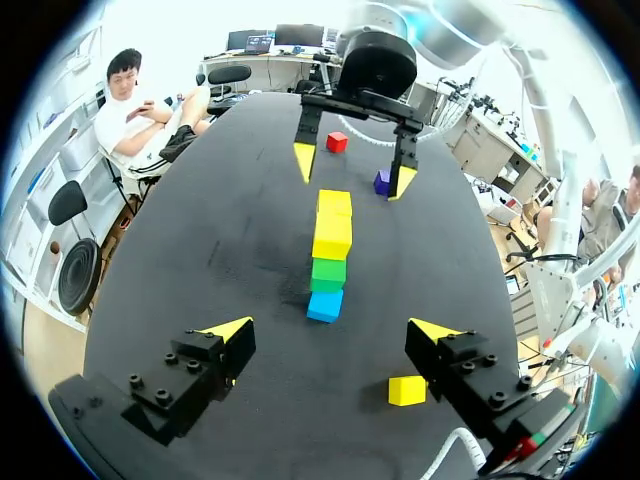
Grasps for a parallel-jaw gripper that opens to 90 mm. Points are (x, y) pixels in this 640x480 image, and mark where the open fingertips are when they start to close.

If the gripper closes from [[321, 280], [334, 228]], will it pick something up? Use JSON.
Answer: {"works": false, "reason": "finger_hits_object"}

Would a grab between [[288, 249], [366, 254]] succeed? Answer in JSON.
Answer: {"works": true}

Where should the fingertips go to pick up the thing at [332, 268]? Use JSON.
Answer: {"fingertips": [[300, 251], [355, 255]]}

